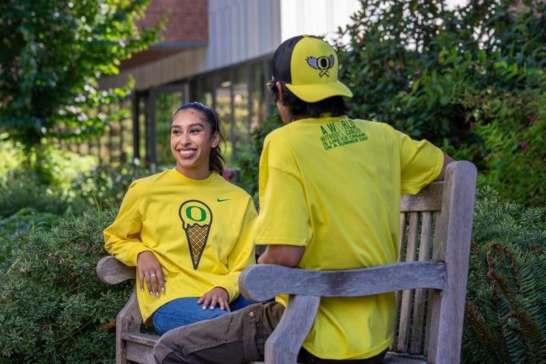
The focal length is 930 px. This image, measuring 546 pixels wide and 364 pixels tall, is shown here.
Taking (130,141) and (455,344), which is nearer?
(455,344)

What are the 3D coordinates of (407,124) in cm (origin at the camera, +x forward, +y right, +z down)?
(660, 96, -41)

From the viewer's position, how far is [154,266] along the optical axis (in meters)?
3.46

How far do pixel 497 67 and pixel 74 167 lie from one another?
1026 cm

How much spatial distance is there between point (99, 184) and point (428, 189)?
8.29m

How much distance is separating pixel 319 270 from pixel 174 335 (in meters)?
0.54

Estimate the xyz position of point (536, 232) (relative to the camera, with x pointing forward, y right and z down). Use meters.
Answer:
(4.00, 1.13, 0.22)

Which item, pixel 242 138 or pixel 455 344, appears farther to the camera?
pixel 242 138

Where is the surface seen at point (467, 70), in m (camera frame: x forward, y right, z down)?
(6.78, 1.42, -0.81)

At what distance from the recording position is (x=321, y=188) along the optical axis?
2.66 m

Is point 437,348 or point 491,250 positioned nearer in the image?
point 437,348

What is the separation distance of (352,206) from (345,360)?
0.44 m

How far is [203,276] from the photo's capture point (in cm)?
352

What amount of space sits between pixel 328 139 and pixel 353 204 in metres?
0.20

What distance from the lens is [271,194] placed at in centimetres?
259

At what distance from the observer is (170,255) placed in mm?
3516

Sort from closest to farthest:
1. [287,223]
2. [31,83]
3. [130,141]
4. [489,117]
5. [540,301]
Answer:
[287,223], [540,301], [489,117], [31,83], [130,141]

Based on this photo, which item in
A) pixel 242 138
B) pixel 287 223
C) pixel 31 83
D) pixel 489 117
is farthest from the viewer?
pixel 242 138

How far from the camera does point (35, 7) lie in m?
13.8

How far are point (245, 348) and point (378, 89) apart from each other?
14.7ft

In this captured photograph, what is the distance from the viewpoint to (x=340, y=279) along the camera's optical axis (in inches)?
104

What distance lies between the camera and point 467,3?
7551 mm

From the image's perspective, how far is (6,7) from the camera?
1398 centimetres
